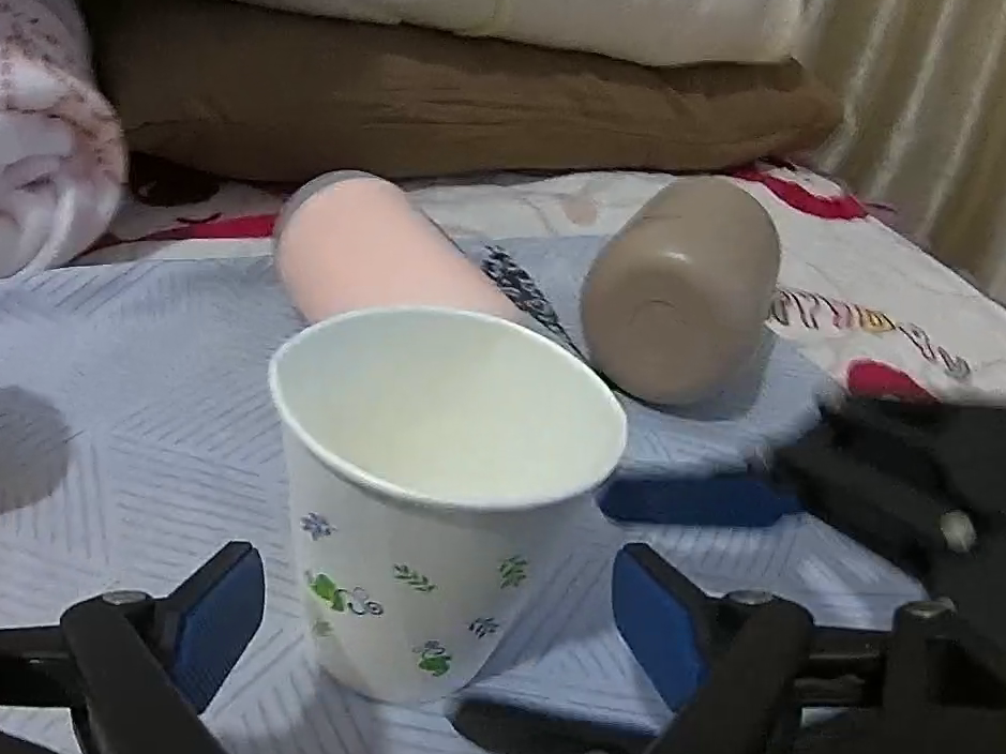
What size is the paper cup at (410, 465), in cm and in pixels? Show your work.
True size ≈ 8.6 cm
Edges: (310, 629), (501, 317)
Apparent size = √((501 − 310)² + (629 − 317)²) = 366 px
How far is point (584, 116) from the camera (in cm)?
55.0
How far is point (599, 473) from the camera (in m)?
0.15
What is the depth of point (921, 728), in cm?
6.1
